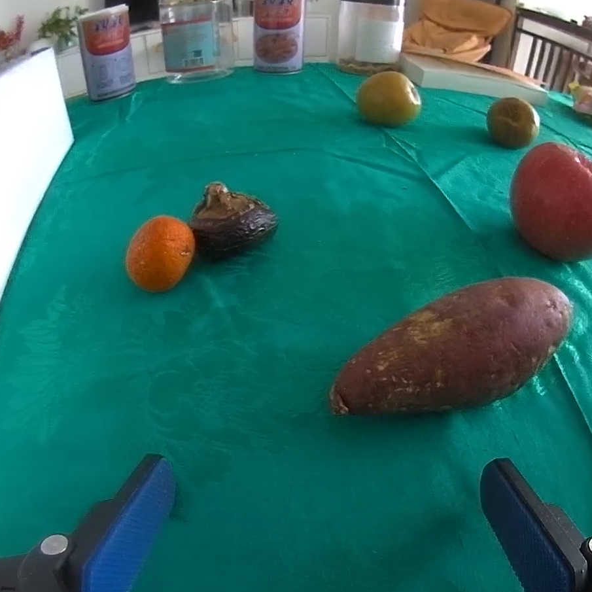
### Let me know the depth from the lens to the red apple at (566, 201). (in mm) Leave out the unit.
163

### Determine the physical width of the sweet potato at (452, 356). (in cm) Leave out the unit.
3.5

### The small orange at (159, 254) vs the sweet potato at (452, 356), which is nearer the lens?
sweet potato

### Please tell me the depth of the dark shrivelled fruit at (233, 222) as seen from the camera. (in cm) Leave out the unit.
15.9

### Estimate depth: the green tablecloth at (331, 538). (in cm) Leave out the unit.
10.7

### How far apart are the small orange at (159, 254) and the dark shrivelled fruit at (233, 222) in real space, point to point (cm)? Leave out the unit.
3.3

